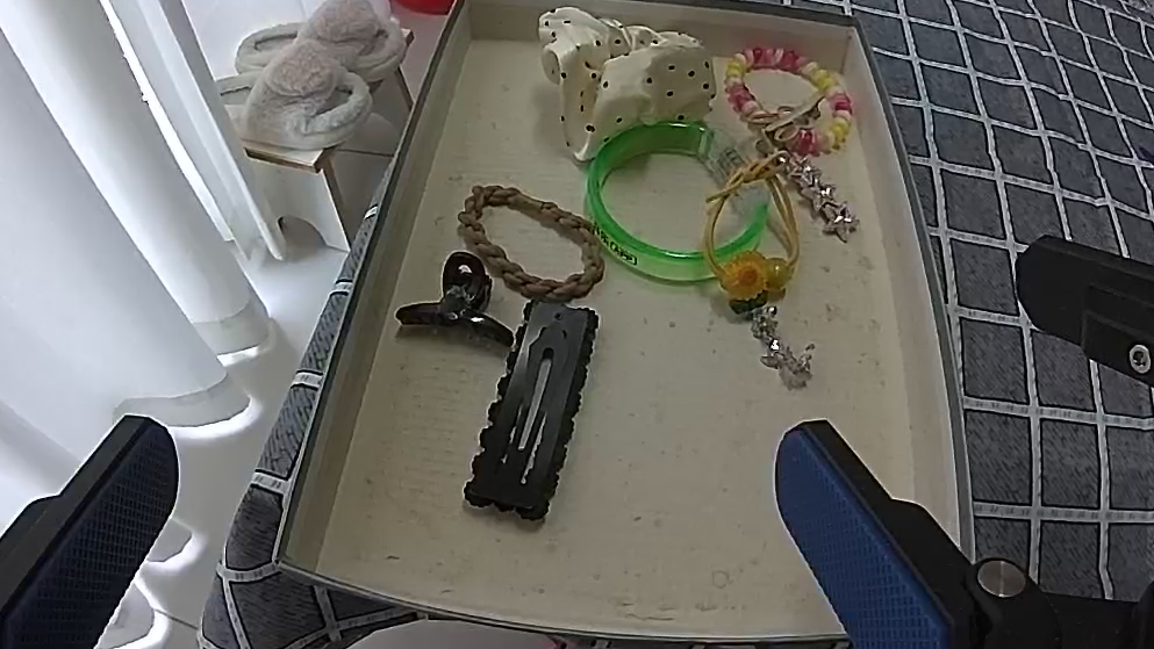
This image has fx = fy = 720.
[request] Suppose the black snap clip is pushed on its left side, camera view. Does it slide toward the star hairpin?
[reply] Yes
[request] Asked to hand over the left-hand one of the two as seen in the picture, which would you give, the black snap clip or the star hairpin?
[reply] The black snap clip
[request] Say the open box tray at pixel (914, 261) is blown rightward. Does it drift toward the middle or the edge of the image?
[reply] The edge
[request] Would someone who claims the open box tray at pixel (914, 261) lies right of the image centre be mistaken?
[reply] No
